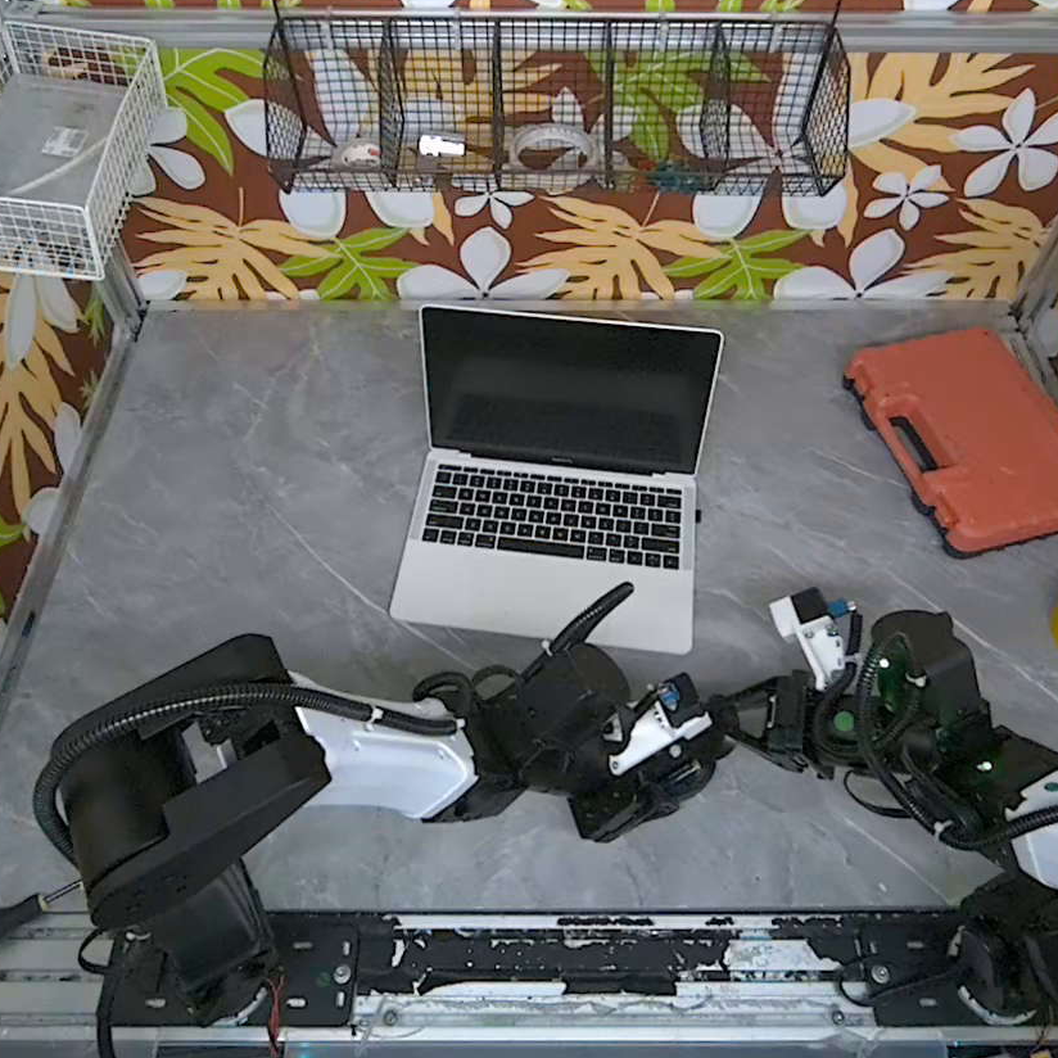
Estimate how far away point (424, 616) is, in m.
0.95
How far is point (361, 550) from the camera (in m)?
1.01
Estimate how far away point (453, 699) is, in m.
0.65
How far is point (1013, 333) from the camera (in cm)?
123.3
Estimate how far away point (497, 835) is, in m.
0.83
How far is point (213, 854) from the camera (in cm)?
44.1
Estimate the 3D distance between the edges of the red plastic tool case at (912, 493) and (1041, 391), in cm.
21.7
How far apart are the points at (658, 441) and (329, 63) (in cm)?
53.9
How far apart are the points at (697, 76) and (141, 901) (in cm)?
85.5
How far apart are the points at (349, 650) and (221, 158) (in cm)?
57.8
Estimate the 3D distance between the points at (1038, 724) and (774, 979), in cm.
35.1
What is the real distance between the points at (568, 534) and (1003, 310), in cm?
68.8
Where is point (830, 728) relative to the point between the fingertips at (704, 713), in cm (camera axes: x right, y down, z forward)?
8.0, -1.8, -8.9
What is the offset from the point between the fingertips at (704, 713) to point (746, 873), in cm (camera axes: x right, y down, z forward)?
3.6, 13.7, -0.3
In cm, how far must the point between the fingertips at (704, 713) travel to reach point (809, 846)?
15.3
